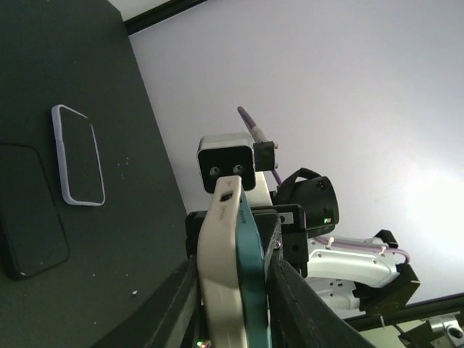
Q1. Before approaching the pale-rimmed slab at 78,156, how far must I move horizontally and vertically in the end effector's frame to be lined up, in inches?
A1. left 9.2 in, down 3.3 in

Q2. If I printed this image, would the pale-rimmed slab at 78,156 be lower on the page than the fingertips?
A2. no

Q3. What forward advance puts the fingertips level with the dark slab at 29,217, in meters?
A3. 0.186 m

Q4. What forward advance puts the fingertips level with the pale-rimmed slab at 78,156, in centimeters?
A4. 31.7 cm

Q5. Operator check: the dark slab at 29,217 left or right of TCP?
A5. left

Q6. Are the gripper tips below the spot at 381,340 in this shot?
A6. no

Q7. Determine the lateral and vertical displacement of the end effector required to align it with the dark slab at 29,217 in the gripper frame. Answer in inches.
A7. left 9.0 in, down 4.1 in

